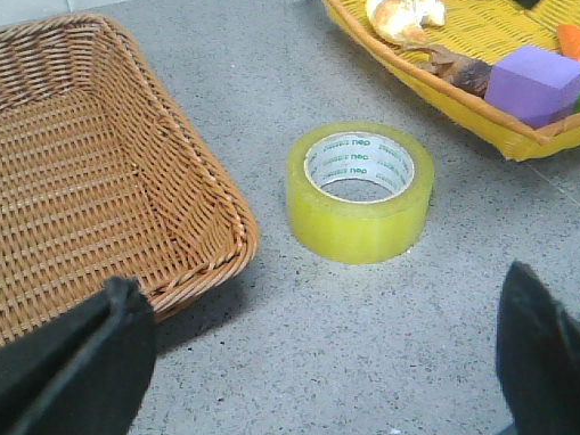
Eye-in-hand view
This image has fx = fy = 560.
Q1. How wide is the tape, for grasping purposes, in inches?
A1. about 4.0in

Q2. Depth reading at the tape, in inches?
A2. about 15.1in

